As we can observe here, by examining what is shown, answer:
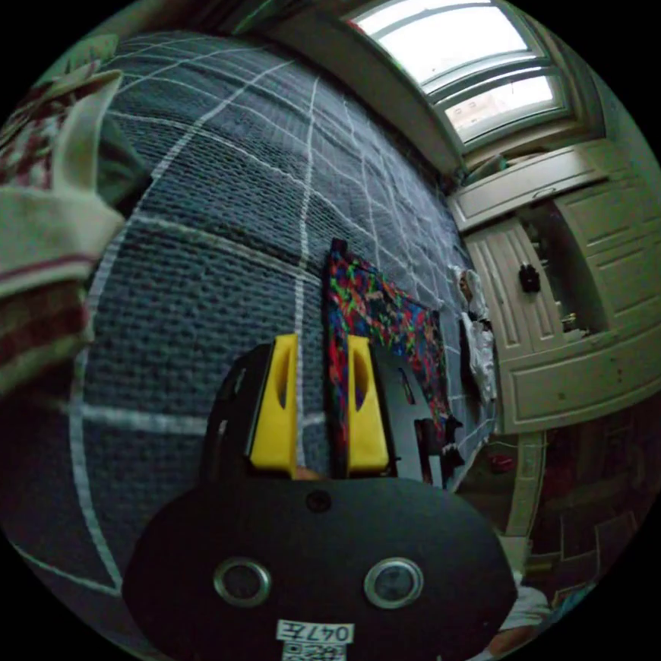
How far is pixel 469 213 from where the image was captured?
65.28 inches

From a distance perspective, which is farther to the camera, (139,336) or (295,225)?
(295,225)

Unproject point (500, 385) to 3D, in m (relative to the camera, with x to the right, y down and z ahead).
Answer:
(1.359, 0.423, 1.361)

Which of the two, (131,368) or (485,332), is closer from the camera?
(131,368)

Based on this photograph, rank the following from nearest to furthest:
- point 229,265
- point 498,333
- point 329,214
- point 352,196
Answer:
point 229,265
point 329,214
point 352,196
point 498,333

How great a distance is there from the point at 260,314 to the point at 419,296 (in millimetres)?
559

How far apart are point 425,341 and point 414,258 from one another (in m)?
0.328

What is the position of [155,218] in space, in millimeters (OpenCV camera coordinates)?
(-185, -122, 163)

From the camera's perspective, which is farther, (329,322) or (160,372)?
(329,322)

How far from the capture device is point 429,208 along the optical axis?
50.20 inches

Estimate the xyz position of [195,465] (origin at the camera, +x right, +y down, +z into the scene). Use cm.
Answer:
(-11.9, 11.9, 14.3)

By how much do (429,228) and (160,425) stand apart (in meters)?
1.346

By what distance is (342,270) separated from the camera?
344mm

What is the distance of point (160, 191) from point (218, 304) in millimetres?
161

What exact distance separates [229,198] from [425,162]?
2.415 metres

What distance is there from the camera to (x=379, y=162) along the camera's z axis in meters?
0.791

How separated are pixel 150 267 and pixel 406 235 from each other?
2.596 feet

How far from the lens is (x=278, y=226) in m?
0.279

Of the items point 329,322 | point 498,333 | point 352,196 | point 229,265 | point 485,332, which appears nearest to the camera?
point 229,265

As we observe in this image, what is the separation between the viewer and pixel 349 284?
358 mm

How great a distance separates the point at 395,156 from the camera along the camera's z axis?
1.128 metres

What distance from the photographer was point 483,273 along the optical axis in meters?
1.580

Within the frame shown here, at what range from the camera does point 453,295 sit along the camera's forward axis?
100.8 cm
